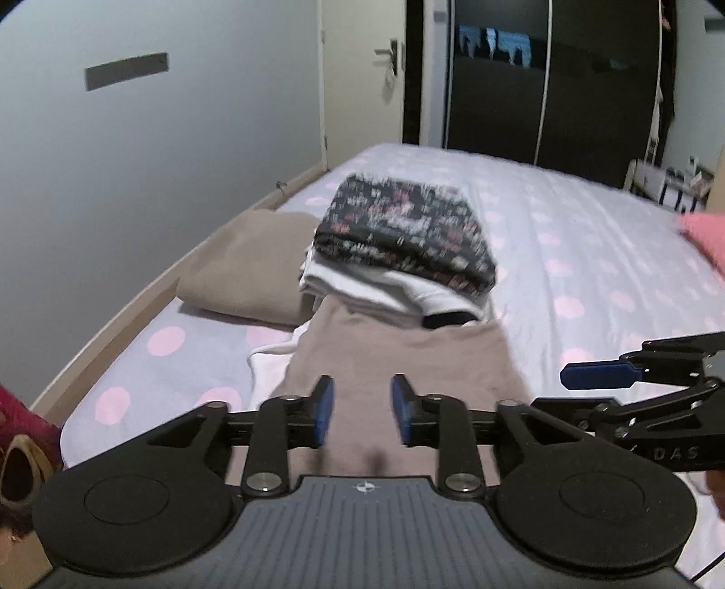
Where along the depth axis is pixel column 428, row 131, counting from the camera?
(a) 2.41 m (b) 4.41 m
(a) 2.41 m
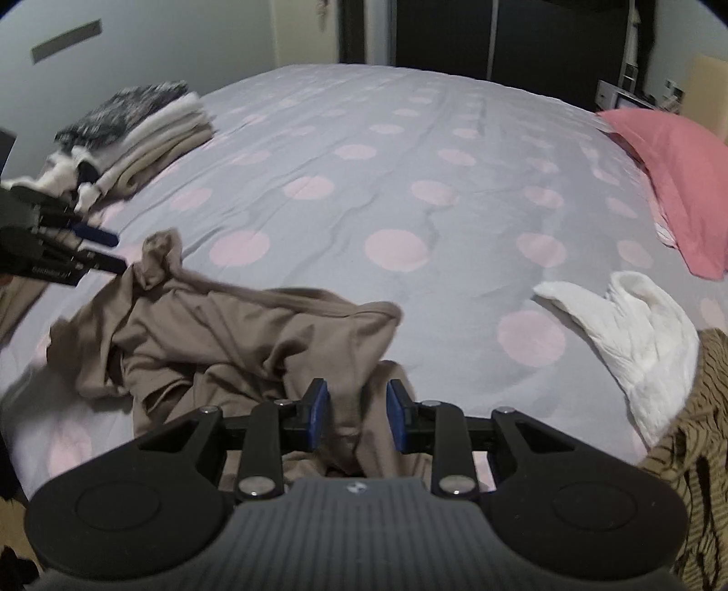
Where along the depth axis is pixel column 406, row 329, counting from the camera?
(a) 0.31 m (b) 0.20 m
(a) 0.31 m
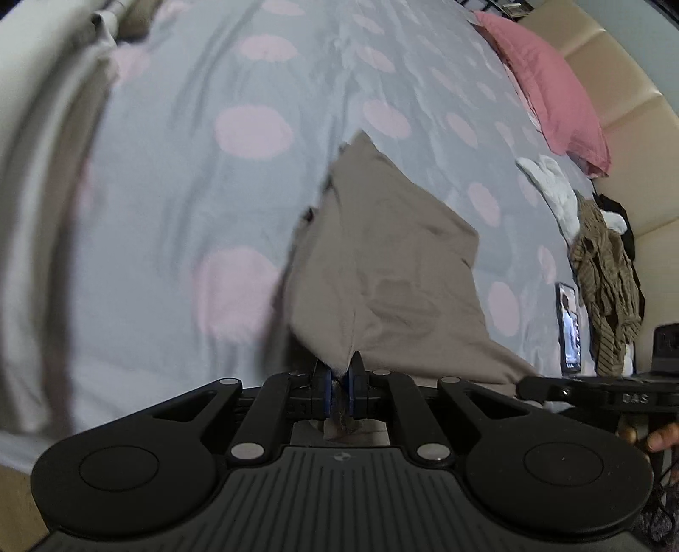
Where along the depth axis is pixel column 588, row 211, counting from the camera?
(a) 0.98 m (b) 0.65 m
(b) 0.65 m
